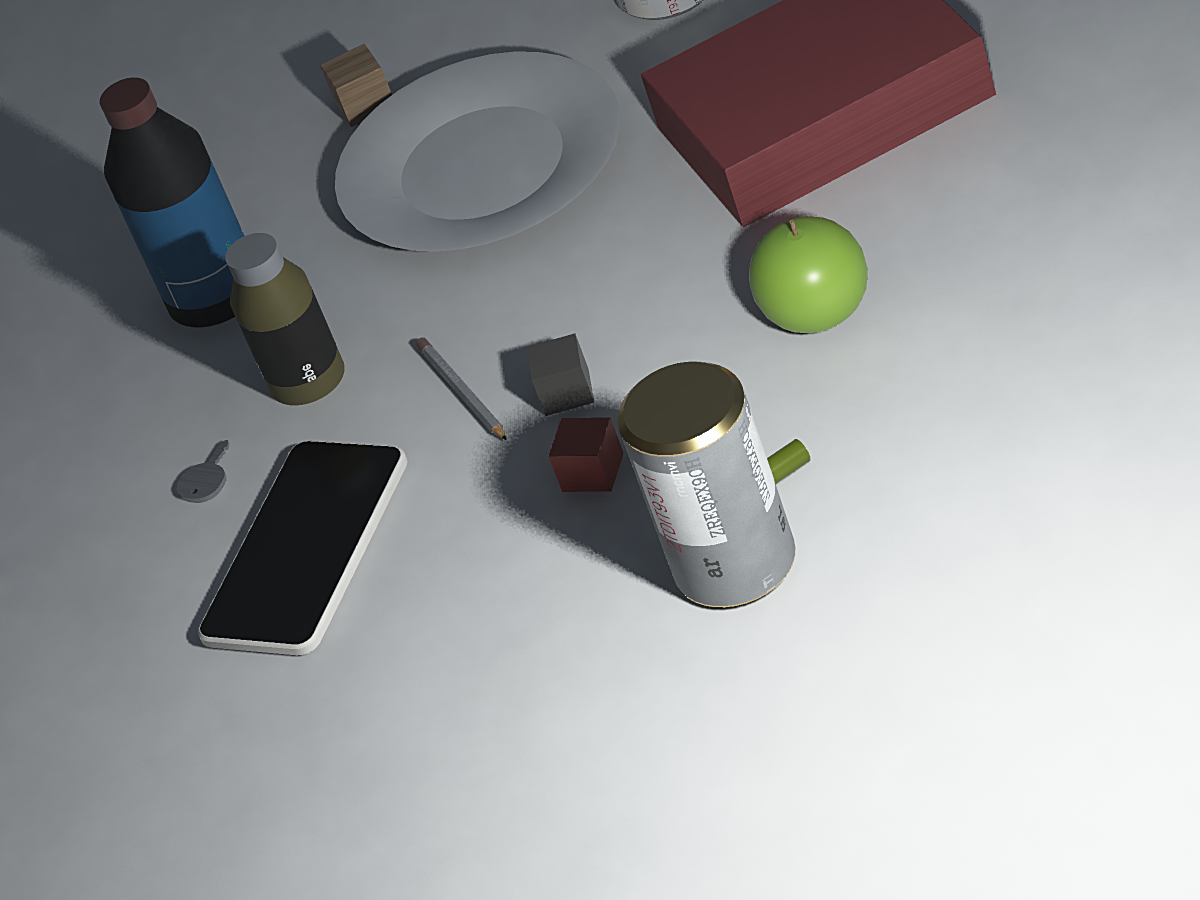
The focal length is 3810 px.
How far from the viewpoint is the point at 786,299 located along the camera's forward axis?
207.3 cm

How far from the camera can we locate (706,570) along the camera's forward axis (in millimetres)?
1956

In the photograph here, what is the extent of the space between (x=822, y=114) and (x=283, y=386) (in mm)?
344

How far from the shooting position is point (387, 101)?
7.664ft

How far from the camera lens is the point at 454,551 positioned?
2063 mm

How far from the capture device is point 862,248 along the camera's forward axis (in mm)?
2148

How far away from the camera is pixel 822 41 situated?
2216 millimetres

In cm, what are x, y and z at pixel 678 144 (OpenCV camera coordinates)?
(4.6, -17.9, 223.8)

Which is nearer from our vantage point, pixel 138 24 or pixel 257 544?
pixel 257 544

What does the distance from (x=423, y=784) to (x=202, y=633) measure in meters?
0.181

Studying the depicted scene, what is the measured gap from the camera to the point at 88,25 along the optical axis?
2504 mm

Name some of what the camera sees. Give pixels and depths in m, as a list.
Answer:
- pencil (460,387): 2.145 m
- box (813,94): 2.184 m

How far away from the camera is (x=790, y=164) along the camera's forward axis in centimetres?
217.5

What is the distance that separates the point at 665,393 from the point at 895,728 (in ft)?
0.670

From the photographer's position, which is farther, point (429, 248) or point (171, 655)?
point (429, 248)

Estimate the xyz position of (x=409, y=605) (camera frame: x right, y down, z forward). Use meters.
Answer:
(-0.102, 0.083, 2.042)

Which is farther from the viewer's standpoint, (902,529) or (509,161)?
(509,161)

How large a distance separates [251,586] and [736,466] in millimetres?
310
